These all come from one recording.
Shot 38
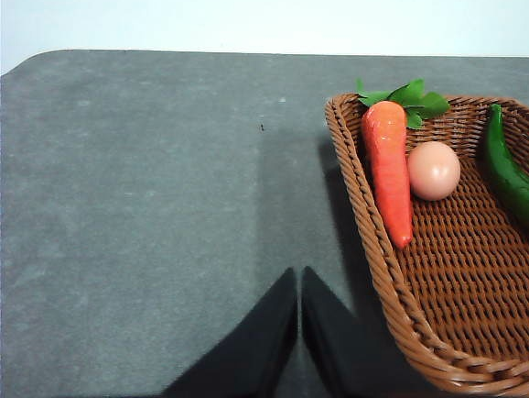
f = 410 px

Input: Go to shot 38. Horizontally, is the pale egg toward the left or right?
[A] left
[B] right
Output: B
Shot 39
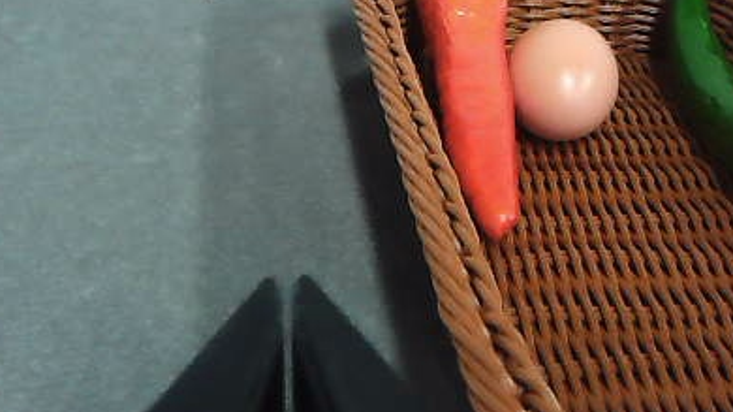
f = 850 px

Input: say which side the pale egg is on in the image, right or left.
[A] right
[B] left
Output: A
